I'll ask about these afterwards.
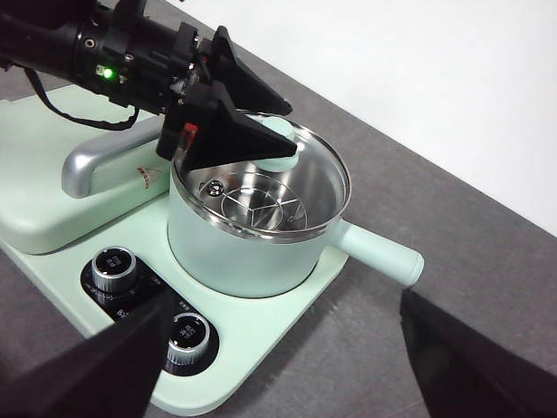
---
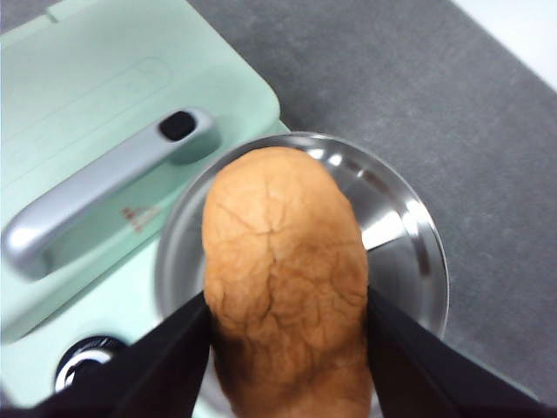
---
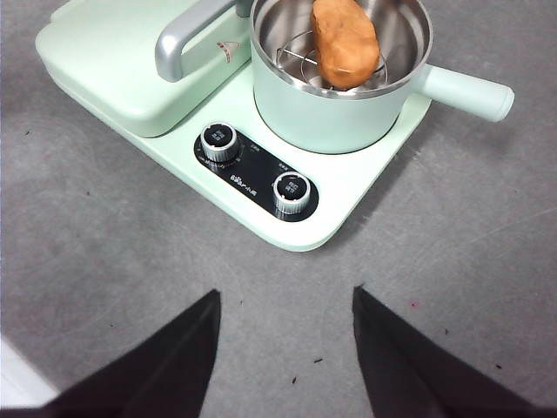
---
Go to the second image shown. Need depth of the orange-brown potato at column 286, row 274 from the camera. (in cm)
10.3
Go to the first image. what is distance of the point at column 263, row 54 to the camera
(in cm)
81.6
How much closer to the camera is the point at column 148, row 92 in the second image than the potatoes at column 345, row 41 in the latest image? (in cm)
5.8
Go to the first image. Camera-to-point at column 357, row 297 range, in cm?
46.5
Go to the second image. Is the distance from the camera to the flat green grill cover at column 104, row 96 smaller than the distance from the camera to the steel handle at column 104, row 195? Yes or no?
No.
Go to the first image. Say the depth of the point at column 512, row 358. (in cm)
8.1
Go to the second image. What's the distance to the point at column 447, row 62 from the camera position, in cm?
45.2
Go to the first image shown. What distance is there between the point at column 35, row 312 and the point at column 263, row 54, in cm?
62.8
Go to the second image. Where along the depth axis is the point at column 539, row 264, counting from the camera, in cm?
38.8
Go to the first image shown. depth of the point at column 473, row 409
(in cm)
8.2
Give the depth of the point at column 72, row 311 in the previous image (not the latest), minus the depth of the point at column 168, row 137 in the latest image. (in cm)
-12.5
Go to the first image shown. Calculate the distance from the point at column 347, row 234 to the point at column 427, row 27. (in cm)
42.6
